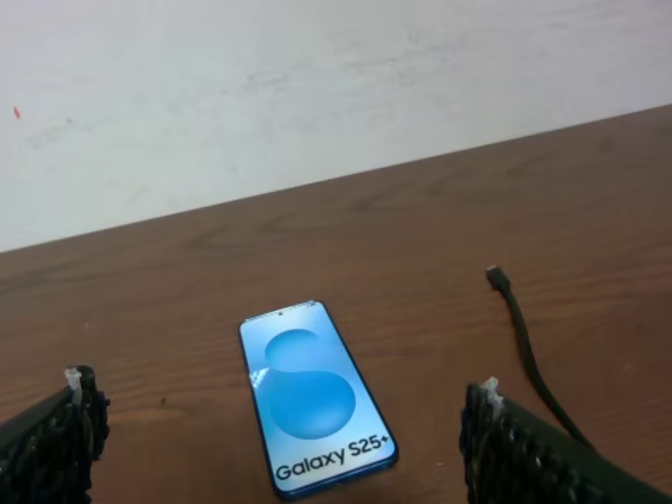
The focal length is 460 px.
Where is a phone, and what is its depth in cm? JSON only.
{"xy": [328, 438], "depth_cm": 27.0}
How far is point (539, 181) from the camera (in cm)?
52.1
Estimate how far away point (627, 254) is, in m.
0.384
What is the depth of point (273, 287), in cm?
42.9
